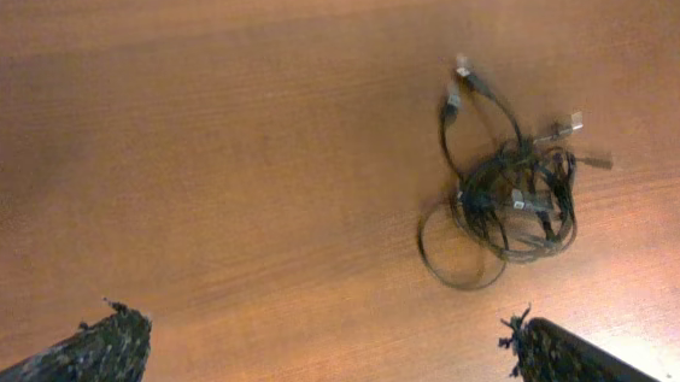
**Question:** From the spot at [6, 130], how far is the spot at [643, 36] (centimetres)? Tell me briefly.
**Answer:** Measured point to point, the spot at [6, 130] and the spot at [643, 36] are 69.7 centimetres apart.

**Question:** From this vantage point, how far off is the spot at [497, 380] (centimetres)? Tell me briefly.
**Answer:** The spot at [497, 380] sits 33.6 centimetres from the camera.

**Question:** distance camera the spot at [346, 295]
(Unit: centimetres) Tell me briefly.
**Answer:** The camera sees the spot at [346, 295] at a depth of 34.3 centimetres.

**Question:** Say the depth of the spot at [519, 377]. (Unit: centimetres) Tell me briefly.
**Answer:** The distance from the camera to the spot at [519, 377] is 33.9 centimetres.

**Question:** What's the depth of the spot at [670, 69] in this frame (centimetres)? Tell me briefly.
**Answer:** The z-distance from the camera to the spot at [670, 69] is 46.5 centimetres.

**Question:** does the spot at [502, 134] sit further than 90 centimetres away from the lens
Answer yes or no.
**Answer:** No.

